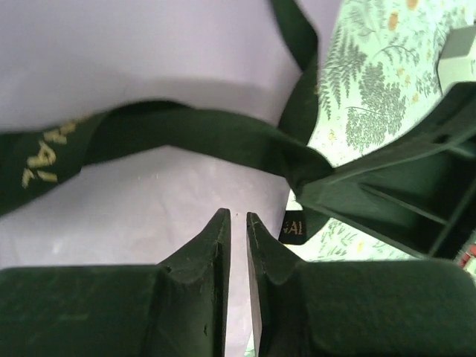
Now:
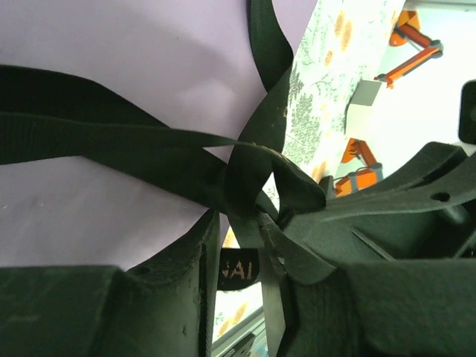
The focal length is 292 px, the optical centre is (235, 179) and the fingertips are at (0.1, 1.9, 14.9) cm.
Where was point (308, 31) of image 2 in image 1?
[357, 4]
